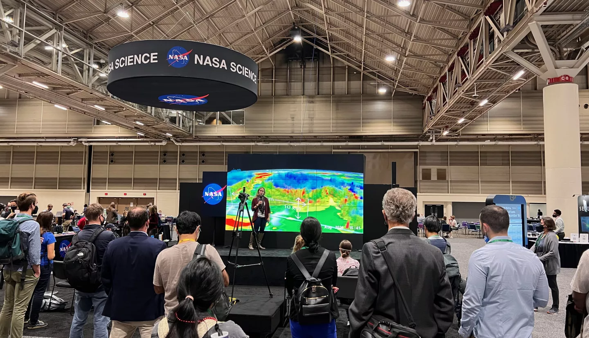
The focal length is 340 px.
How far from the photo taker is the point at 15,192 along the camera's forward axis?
70.5 ft

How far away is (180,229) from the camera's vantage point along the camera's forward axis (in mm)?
2570

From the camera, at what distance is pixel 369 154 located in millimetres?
19453

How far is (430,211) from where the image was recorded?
18.9 m

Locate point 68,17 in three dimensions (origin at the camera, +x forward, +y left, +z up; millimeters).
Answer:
(10875, 7214, 4824)

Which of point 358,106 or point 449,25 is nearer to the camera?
point 449,25

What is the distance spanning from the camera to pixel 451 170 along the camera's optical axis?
1916 cm

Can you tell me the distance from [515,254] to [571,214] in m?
8.90

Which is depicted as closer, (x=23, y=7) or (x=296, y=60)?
(x=23, y=7)

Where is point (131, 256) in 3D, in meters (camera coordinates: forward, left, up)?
(2.65, 1.27, -0.68)

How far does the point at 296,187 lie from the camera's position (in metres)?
8.80

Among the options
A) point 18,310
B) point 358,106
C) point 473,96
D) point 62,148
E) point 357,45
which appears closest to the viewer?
point 18,310

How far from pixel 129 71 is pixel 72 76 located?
893 cm

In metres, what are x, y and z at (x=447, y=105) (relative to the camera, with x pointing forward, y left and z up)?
(12.55, -5.63, 2.33)

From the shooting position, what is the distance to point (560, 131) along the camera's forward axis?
28.5 feet

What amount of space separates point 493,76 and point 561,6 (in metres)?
3.52

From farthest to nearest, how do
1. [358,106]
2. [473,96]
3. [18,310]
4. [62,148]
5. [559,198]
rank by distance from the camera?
[62,148]
[358,106]
[473,96]
[559,198]
[18,310]

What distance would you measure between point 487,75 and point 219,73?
8.66 m

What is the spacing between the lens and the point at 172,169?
21.0m

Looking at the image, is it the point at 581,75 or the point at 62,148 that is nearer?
the point at 581,75

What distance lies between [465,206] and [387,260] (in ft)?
65.7

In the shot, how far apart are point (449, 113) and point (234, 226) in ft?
34.9

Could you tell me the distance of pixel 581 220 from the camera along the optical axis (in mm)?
9031
